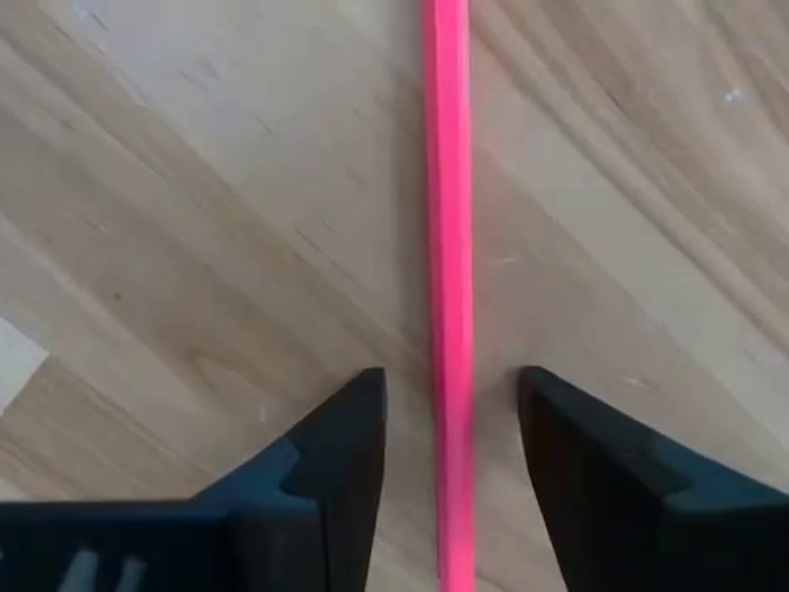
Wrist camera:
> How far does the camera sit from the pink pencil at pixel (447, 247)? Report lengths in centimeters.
~9.2cm
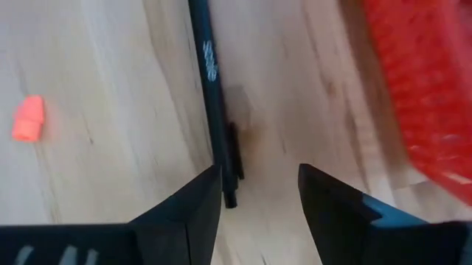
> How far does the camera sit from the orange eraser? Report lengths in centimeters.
~13.0cm
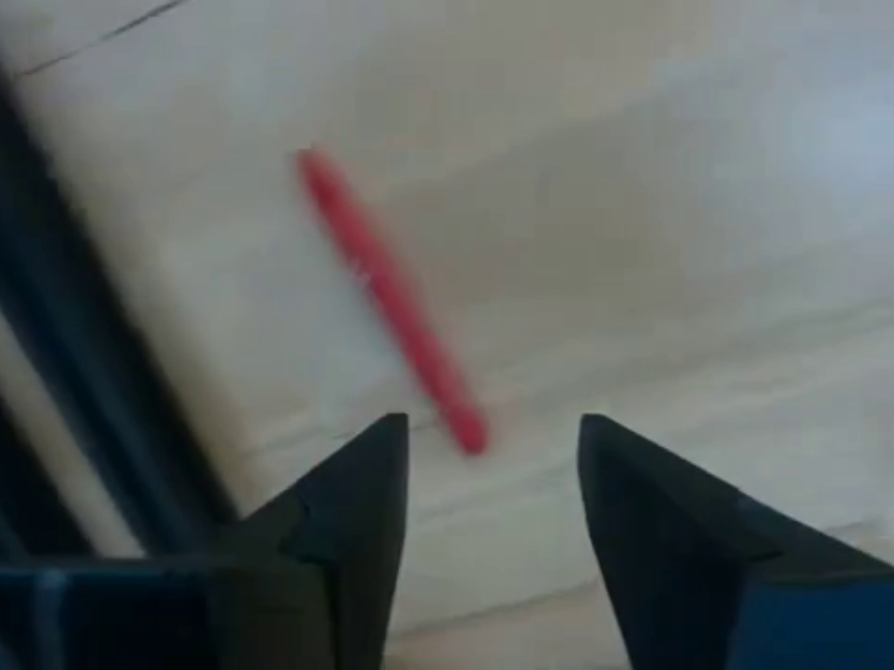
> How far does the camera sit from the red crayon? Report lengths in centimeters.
~15.5cm
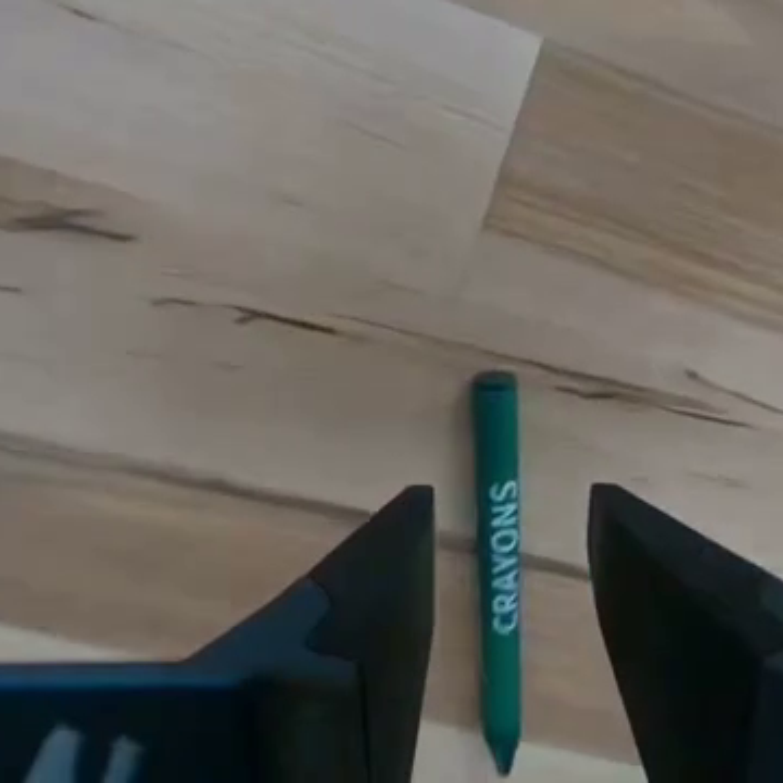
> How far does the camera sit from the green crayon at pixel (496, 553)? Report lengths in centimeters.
~13.5cm
